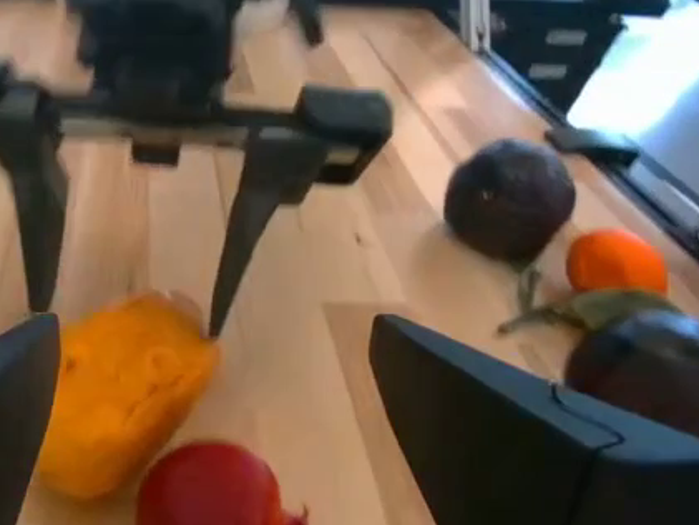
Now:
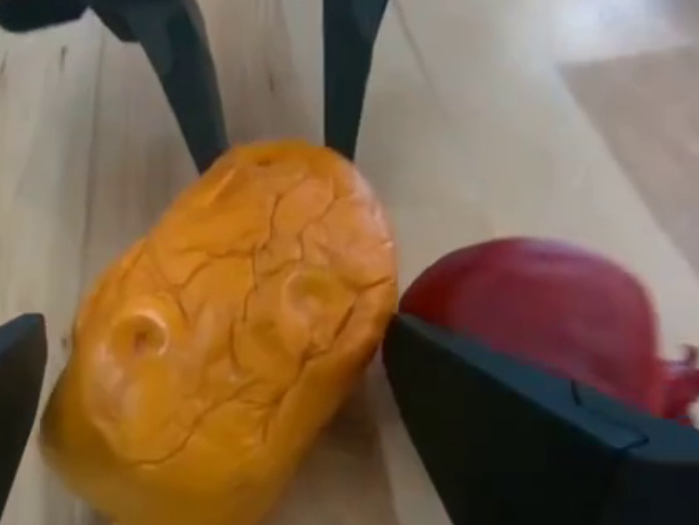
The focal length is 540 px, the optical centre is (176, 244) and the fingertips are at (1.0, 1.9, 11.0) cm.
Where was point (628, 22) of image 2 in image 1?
[375, 278]
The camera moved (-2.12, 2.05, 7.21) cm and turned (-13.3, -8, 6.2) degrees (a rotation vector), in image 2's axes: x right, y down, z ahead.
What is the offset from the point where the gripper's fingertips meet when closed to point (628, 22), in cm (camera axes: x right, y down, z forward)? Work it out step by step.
In image 1: (375, 278)
Lens distortion: small
Corrected for the turn = (375, 278) rotated by (13.3, 8, -6.2) degrees = (466, 122)
Shift in x = 466 − 628 = -162 px
Pixels from centre = 466 − 176 = 290 px
Depth = (focal length × move right − pixels from centre × move ahead) ÷ shift = (540 × (-2.12) − 290 × 7.21) ÷ (-162) = (-1144.8 − 2090.9) ÷ (-162) = -3235.7 ÷ (-162) = 20.0 cm
Right of the camera ≈ 17.0 cm
Down from the camera ≈ -8.3 cm
From the fingertips = (right, down, depth) − fingertips = (17.0, -8.3, 20.0) − (1.0, 1.9, 11.0) = (16.0, -10.2, 9.0) cm
If I closed now, would that point be between the fingertips? no
